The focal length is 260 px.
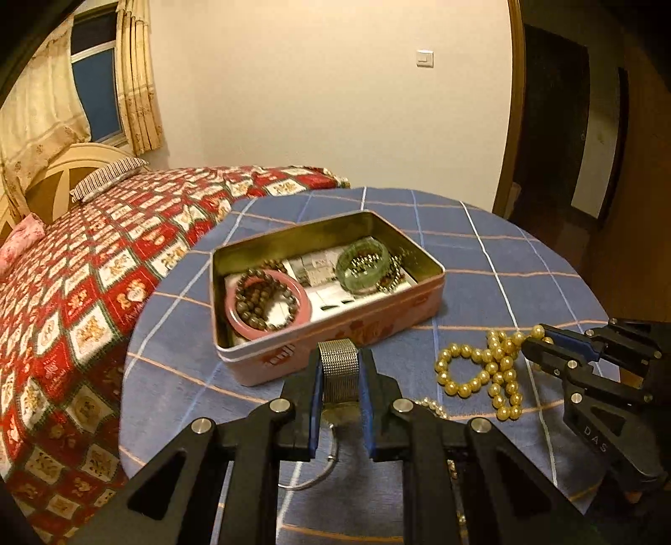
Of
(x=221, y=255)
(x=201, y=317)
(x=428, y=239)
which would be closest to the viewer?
(x=201, y=317)

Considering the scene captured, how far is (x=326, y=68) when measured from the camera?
110.0 cm

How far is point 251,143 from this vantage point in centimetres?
171.5

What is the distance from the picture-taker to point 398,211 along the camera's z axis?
40.8 centimetres

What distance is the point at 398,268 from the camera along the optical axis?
281 mm

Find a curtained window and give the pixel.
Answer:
[96,71]

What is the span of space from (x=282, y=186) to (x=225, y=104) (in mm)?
1833

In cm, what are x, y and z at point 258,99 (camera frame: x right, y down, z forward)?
(-58.1, -136.7, 142.8)

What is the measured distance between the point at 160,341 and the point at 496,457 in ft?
0.904

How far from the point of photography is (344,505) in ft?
0.379

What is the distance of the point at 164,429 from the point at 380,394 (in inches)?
6.86

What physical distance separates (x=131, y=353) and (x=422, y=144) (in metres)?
1.442

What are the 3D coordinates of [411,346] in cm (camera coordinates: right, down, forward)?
(6.3, 5.0, 21.5)

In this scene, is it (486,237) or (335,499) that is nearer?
(335,499)

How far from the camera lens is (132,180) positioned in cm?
108.8

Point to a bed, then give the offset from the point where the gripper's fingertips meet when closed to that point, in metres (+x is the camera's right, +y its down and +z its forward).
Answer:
(126, 234), offset (-0.467, -0.153, 0.284)

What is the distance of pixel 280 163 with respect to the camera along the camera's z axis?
1.713m

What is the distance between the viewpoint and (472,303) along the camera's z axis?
0.248 meters

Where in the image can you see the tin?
(335, 331)

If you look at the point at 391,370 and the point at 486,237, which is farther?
the point at 486,237

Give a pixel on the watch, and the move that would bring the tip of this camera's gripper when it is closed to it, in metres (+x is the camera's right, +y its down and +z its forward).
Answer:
(337, 371), offset (0.000, 0.000, -0.024)
